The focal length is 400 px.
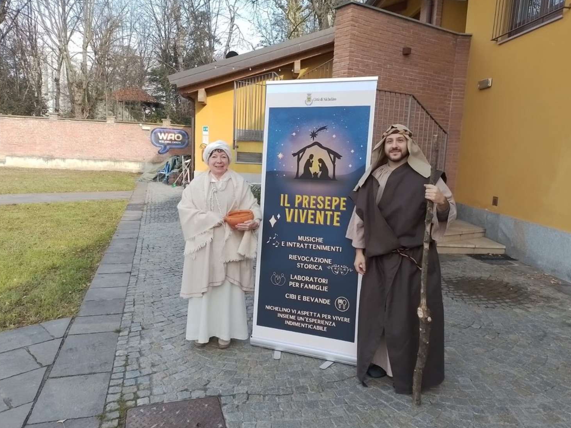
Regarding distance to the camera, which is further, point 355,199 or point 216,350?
point 216,350

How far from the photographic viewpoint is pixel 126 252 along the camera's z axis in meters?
6.65

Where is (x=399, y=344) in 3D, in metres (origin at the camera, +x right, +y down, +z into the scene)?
(0.81, 0.92, 2.83)

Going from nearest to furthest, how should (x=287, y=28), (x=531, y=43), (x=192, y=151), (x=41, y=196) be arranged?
1. (x=531, y=43)
2. (x=41, y=196)
3. (x=192, y=151)
4. (x=287, y=28)

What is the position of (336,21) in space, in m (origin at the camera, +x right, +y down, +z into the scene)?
(1.02, -3.87, 8.08)

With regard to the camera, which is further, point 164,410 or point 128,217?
point 128,217

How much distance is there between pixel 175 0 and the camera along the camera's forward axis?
30536mm

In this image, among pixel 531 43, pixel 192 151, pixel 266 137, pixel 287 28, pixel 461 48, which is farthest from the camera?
pixel 287 28

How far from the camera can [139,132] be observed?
2305cm

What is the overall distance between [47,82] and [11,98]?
12.9ft

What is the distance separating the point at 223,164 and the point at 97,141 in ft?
72.8

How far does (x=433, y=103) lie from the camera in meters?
8.67

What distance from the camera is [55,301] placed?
4479 millimetres

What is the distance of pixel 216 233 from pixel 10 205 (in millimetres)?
9516

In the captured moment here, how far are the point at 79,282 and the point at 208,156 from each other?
10.1 ft

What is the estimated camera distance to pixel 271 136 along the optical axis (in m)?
3.35

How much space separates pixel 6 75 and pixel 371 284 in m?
37.5

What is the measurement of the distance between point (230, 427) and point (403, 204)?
1841 mm

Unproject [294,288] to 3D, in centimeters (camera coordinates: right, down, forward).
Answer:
(8, 64, 345)

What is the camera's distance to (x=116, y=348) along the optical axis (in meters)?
3.53

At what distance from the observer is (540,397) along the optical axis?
9.66ft

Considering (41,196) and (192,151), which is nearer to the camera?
(41,196)

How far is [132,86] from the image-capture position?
116 ft
